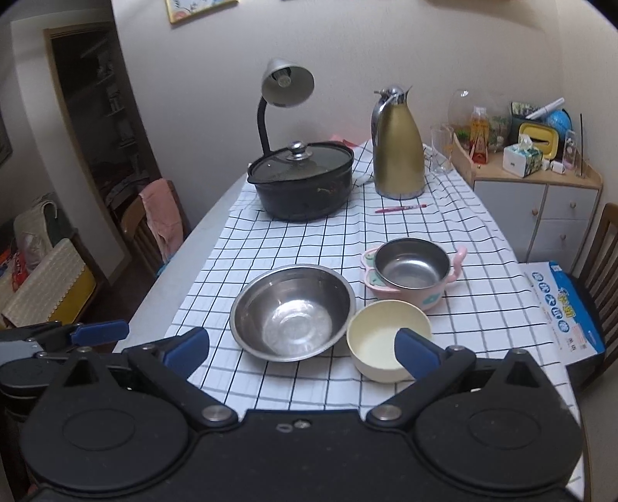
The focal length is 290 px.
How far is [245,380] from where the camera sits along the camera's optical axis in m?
0.38

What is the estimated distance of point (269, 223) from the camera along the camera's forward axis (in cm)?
70.3

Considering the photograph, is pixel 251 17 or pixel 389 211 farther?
pixel 251 17

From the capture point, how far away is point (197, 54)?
836 millimetres

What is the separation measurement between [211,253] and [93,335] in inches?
18.28

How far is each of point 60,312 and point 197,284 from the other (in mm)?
1502

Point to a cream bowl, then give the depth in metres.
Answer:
(386, 338), 0.391 metres

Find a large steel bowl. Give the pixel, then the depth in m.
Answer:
(291, 310), 0.471 m

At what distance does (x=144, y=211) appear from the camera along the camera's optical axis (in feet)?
3.42

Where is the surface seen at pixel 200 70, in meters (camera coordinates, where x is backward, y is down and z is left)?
(-0.879, -0.741, 0.398)

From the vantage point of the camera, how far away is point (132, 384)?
0.245ft

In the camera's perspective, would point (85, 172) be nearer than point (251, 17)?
No

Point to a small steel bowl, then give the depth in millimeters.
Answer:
(411, 262), 455 millimeters

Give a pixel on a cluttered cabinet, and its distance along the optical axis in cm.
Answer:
(536, 193), 65.6 cm

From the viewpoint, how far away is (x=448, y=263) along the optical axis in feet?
1.29

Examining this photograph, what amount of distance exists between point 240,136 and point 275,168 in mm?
510

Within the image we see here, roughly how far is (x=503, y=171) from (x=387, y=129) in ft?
1.39

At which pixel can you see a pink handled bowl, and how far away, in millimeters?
(417, 295), 374 millimeters

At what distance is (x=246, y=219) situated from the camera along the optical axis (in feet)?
2.38

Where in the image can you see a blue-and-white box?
(560, 309)

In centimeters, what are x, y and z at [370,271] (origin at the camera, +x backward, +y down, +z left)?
(-42.1, 1.3, -9.9)

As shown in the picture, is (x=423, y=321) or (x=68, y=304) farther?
(x=68, y=304)

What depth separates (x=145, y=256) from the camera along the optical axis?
97.2 cm
